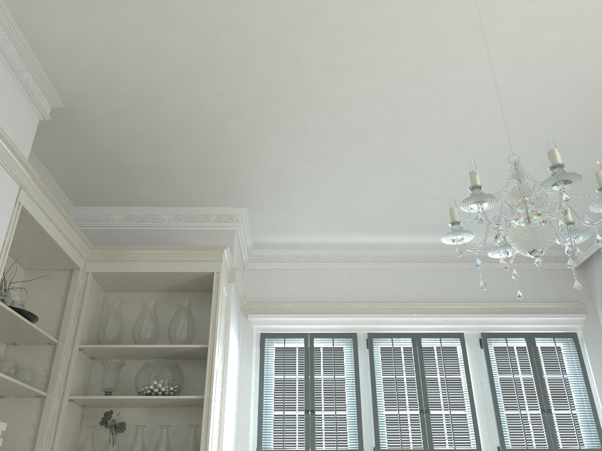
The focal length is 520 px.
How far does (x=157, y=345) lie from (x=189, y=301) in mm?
394

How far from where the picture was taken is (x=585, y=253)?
477 centimetres

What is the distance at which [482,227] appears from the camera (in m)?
4.61

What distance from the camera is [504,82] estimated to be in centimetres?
302

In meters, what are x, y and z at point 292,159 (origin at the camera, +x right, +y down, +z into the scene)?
(-0.06, -0.47, 3.68)

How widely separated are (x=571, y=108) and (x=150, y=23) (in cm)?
252

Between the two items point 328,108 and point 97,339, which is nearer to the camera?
point 328,108

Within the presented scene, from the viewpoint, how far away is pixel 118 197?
4.13m

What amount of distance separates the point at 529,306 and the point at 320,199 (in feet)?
7.43

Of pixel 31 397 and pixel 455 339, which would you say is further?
pixel 455 339

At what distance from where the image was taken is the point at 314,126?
336 cm

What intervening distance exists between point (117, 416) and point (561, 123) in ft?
11.4

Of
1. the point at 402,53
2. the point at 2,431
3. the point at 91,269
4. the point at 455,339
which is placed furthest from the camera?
the point at 455,339

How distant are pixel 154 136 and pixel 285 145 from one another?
87cm

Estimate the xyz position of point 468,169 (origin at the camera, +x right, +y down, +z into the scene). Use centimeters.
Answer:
(122, -41, 380)

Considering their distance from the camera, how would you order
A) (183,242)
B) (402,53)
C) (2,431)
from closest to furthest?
(402,53) → (2,431) → (183,242)

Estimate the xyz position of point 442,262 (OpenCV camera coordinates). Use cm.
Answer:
(136, 35, 499)

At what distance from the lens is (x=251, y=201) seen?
13.8 ft

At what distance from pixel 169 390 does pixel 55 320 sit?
0.89 m

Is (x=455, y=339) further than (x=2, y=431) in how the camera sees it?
Yes

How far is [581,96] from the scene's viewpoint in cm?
312

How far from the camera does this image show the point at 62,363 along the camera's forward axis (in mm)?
3326

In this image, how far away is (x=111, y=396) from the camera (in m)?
3.30
